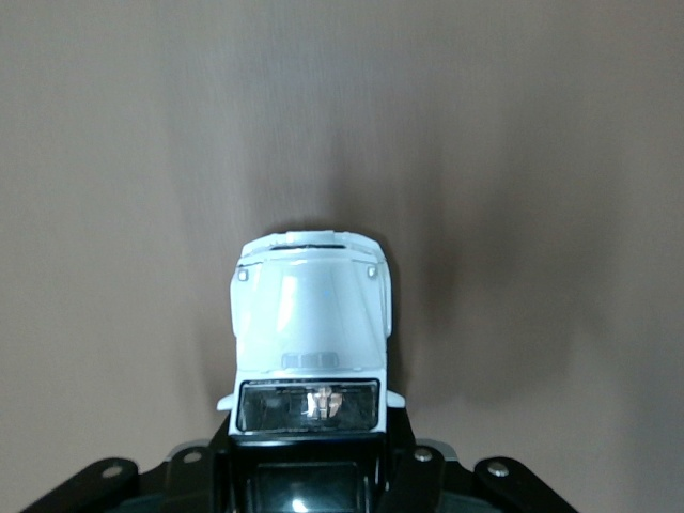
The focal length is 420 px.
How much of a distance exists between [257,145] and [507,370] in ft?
0.405

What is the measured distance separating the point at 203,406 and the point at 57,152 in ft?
0.358

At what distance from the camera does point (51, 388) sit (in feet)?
0.542

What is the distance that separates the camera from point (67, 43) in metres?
0.140

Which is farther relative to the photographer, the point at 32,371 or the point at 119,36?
the point at 32,371

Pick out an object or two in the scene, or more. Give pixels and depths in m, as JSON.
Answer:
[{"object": "white jeep toy", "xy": [309, 321], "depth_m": 0.123}]

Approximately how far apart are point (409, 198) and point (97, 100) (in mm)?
114

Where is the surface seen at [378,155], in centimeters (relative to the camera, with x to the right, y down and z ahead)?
(1.2, -3.6, 14.3)

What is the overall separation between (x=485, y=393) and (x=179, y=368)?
0.119m

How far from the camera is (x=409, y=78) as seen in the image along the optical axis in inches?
5.41

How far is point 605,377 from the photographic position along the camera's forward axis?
6.11 inches

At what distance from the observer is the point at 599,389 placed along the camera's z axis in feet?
0.512

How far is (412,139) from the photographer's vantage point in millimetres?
141

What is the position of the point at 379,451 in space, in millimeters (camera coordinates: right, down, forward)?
(9, 52, 113)

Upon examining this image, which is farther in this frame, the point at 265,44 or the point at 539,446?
the point at 539,446

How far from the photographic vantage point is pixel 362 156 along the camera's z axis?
143 mm

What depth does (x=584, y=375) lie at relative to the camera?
0.155 meters
